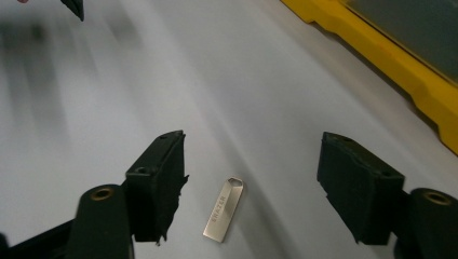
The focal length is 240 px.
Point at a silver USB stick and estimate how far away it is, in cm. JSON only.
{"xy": [224, 209], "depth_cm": 14.2}
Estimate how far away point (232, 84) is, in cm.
19.1
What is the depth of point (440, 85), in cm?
14.5
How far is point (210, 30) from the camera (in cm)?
22.6
